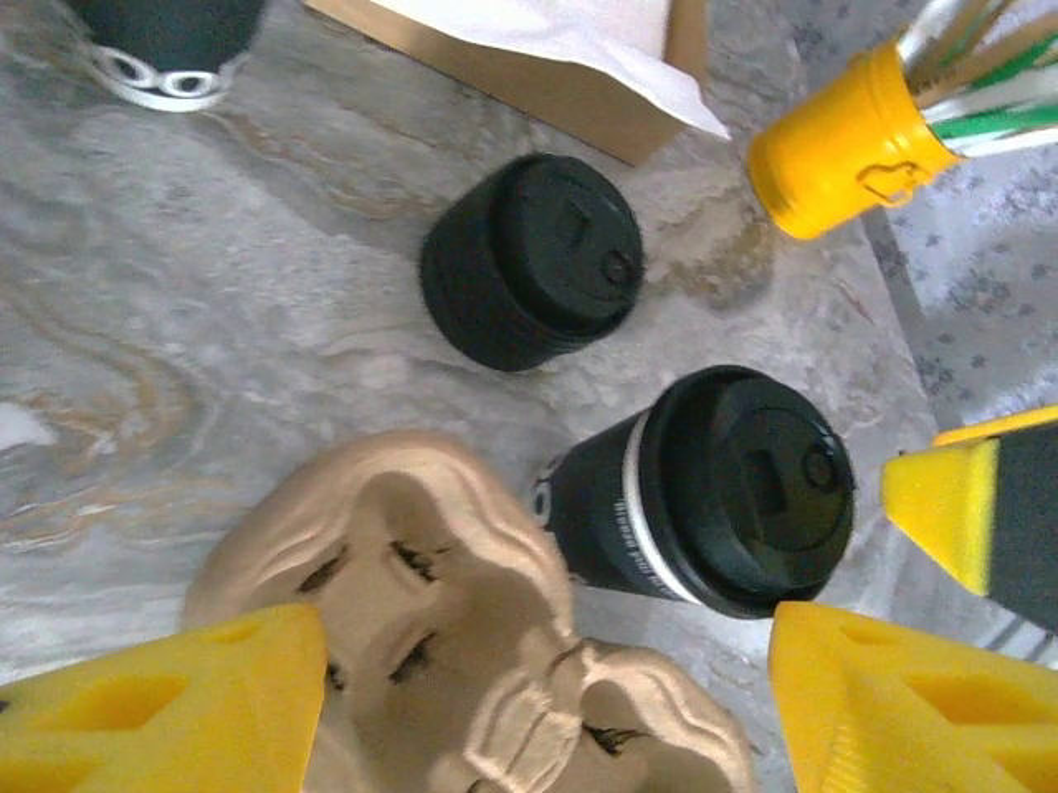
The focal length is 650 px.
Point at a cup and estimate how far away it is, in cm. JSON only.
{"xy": [171, 56], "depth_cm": 23.4}
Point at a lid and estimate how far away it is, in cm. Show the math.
Location: (567, 243)
Edges: (567, 157), (567, 329)
Size in the image = 329 - 157 = 172 px
Physical size ≈ 7.5 cm
Distance = focal length × physical size / size in the image = 650 × 7.5 / 172 = 28.3 cm
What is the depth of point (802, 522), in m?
0.22
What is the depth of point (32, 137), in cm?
23.8
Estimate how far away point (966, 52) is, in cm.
37.0
